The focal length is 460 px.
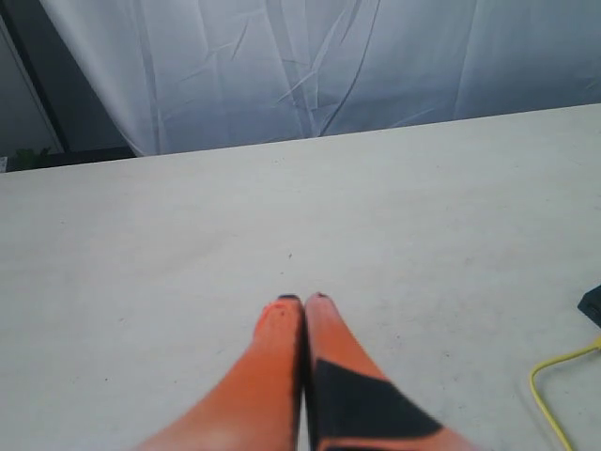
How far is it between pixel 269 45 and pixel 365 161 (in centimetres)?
22.8

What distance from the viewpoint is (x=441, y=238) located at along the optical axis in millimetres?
549

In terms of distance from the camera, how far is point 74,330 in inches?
18.32

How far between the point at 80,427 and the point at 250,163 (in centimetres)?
38.3

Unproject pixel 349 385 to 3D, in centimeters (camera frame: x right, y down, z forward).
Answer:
(0.8, 3.0, 7.6)

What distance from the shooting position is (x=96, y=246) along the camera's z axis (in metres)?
0.55

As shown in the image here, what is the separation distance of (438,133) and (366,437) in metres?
0.70

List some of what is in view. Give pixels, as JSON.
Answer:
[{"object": "yellow cord", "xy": [539, 397]}]

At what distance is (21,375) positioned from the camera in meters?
0.43

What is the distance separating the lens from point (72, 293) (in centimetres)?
49.9

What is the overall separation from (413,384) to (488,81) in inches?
22.62

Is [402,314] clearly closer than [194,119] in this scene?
Yes

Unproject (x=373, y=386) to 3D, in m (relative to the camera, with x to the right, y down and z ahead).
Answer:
(0.012, 0.030, 0.076)

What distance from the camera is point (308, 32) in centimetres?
69.4

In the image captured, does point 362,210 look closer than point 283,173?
Yes

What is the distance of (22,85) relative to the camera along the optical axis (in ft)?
3.23

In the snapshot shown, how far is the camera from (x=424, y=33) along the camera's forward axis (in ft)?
2.37

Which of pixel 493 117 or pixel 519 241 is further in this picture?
pixel 493 117
